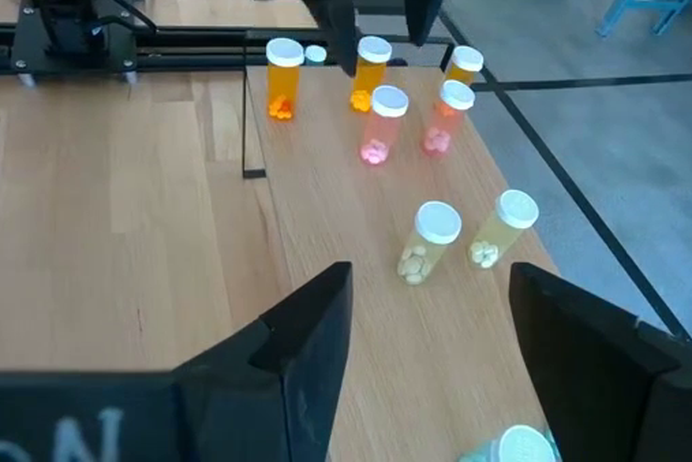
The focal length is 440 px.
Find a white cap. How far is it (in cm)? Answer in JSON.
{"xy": [438, 222], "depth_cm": 25.7}
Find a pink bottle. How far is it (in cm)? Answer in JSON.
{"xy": [388, 97], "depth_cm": 31.6}
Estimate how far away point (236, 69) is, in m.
0.614
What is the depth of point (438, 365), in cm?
26.7
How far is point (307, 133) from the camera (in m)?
0.361
